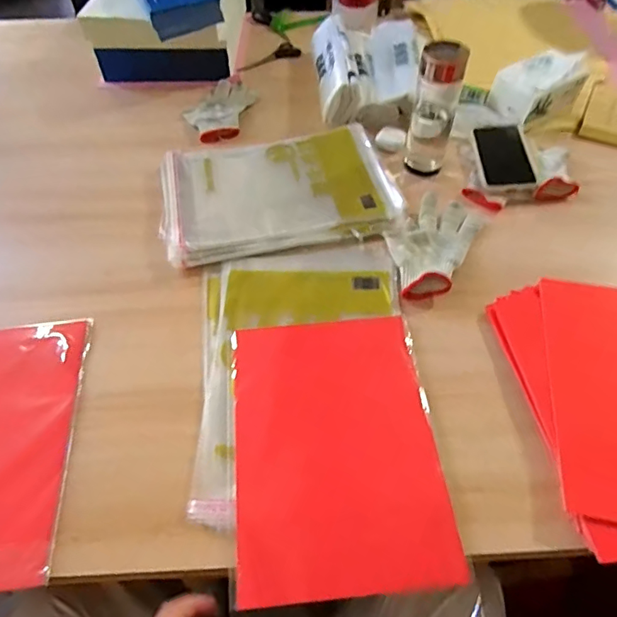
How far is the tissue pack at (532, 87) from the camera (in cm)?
84.7
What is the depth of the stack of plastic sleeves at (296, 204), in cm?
74.1
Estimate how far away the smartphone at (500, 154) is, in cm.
78.5
